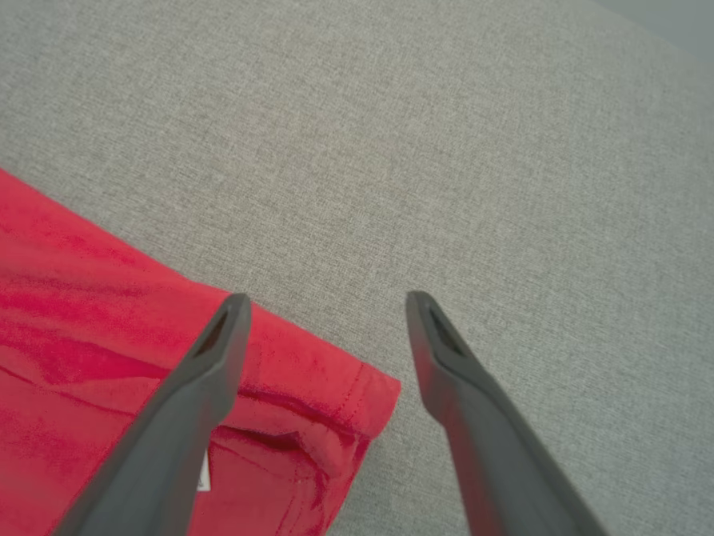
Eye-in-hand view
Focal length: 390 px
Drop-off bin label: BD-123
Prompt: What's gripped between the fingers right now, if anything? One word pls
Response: Nothing

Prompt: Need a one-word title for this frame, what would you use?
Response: Fabric

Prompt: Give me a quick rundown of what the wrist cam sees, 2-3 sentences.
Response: A bright red piece of fabric with folds and stitched seams lies at the lower left on a grey woven-looking surface. Two dark, blurry gripper fingers reach in from the bottom edge. The rest of the surface is bare.

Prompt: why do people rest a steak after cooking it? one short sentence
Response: Resting helps the meat hold on to its juices when it's cut.

Prompt: Is the red hem at 361,394 nearer to the point the photo was taken from than pixel 713,385?
Response: yes

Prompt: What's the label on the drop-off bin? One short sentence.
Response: The drop-off bin is labeled BD-123.

